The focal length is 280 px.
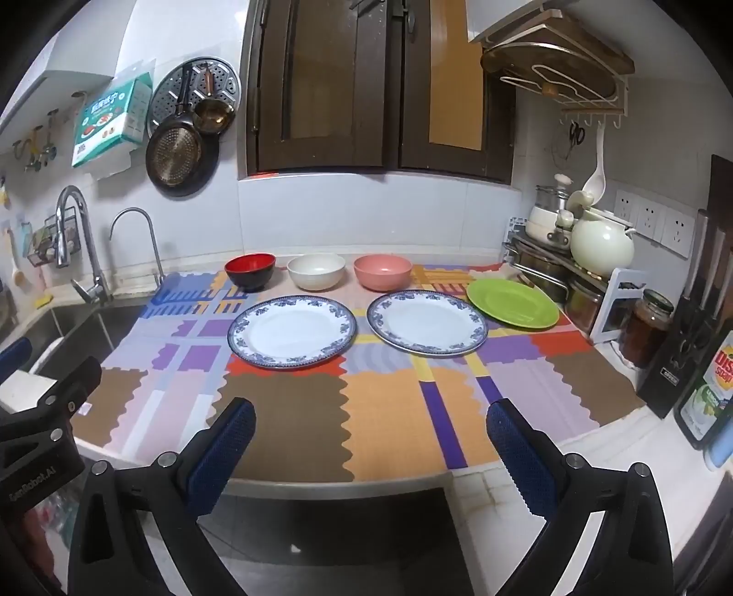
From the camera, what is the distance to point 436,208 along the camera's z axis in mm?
670

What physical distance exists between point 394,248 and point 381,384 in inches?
17.14

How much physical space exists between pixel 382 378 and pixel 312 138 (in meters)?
0.55

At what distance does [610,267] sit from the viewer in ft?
1.26

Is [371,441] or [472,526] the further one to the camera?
[371,441]

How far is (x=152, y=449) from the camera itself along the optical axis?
23.1 centimetres

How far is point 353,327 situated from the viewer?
0.46 meters

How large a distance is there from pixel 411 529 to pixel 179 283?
733mm

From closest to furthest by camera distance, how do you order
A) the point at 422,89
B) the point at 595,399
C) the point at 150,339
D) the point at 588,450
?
the point at 588,450 → the point at 595,399 → the point at 150,339 → the point at 422,89

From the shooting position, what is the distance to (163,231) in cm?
59.3

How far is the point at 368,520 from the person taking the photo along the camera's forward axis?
20.8 cm

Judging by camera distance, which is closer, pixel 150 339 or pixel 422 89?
pixel 150 339

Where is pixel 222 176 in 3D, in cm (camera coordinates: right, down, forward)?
(-35.9, -33.8, 55.6)

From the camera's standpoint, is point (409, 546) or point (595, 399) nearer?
point (409, 546)

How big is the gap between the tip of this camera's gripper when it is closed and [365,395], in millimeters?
224

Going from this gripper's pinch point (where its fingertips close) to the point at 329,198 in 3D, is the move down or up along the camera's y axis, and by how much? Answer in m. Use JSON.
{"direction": "up", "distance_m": 0.316}

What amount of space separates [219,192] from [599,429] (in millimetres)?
881

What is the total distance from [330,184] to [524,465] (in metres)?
0.66

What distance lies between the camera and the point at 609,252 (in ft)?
1.23

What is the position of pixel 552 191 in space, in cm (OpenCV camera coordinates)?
(43.7, -30.0, 53.2)

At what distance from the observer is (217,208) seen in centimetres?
59.5

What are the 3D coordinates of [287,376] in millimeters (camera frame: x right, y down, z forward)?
(-115, 83, 367)

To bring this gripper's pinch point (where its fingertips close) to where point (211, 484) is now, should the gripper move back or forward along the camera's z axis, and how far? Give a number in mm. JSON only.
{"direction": "back", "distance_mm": 64}

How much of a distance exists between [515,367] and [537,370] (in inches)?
1.60

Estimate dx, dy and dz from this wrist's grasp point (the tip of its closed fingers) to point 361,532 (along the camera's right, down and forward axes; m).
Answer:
(-0.010, 0.155, 0.068)

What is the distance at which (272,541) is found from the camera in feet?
0.59

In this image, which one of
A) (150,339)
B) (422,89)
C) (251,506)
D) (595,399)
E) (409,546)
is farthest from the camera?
(422,89)
